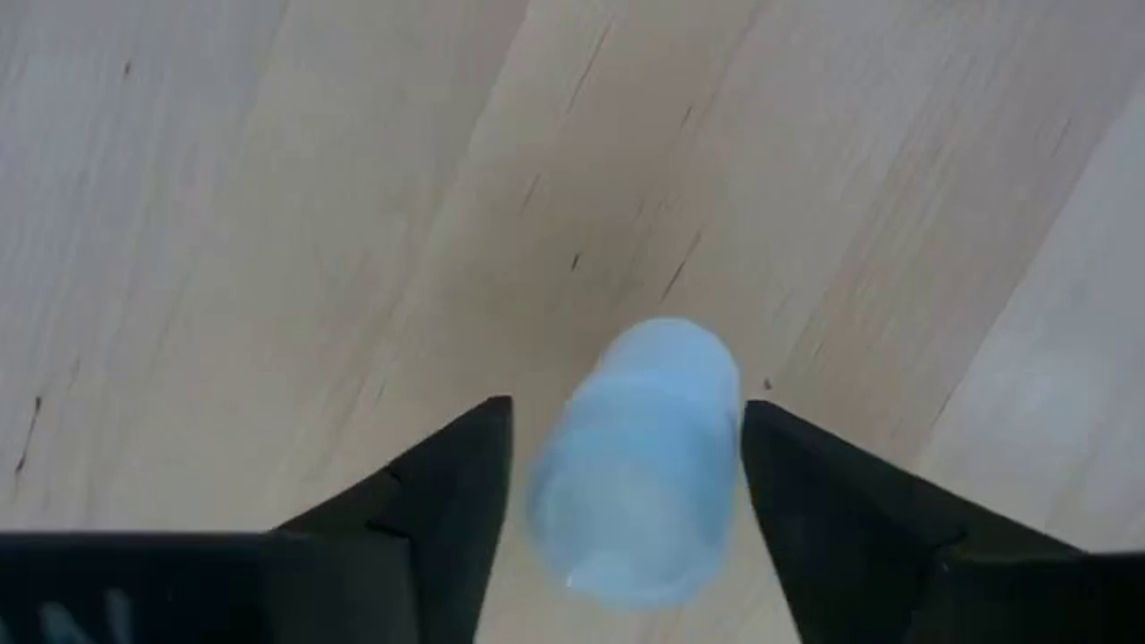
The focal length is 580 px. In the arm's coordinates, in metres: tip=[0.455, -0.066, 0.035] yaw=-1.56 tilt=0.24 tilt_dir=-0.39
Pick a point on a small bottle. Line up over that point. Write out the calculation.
Small bottle: pixel (634, 471)
Spot straight below the gripper: (631, 428)
Gap right in the picture ~ -0.005 m
Gap up in the picture ~ 0.004 m
Picture right, in the arm's axes = (cos(yaw), sin(yaw)) = (cos(-1.56), sin(-1.56)) = (0.011, -1.000)
Picture up, in the arm's axes = (-sin(yaw), cos(yaw)) = (1.000, 0.011)
Move = gap right * picture right + gap up * picture up = -0.005 * (0.011, -1.000) + 0.004 * (1.000, 0.011) = (0.004, 0.005) m
Target = tip + move = (0.455, -0.066) + (0.004, 0.005) = (0.459, -0.061) m
Length of the move = sqrt(0.004**2 + 0.005**2) = 0.006 m
Lined up to begin with (within 0.02 m)? 0.006 < 0.02, so yes
